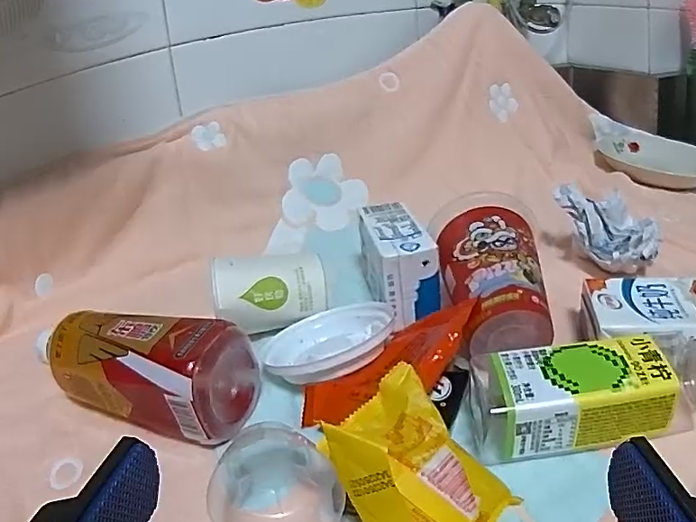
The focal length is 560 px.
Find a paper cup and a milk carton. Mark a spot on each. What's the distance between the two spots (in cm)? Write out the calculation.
Paper cup: pixel (262, 295), depth ≈ 39.3 cm
Milk carton: pixel (398, 251), depth ≈ 38.5 cm
Offset in the image plane ≈ 10.1 cm
Depth offset = 39.3 - 38.5 = 0.8 cm
Total distance = sqrt(offset in the image plane^2 + depth offset^2) = sqrt(10.1^2 + 0.8^2) = 10.1 cm
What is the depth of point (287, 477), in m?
0.295
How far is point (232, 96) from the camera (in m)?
0.572
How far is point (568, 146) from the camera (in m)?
0.683
